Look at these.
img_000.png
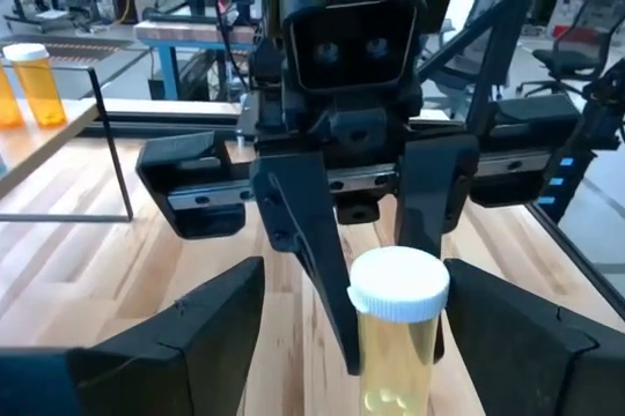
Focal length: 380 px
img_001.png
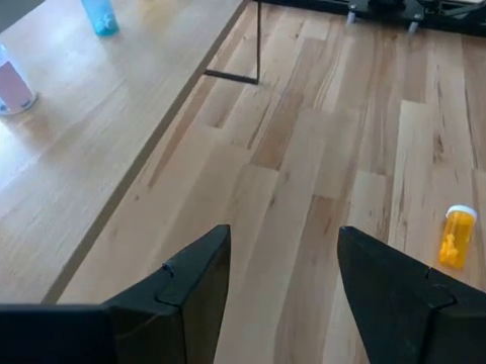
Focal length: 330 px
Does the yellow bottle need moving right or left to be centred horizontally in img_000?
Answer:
right
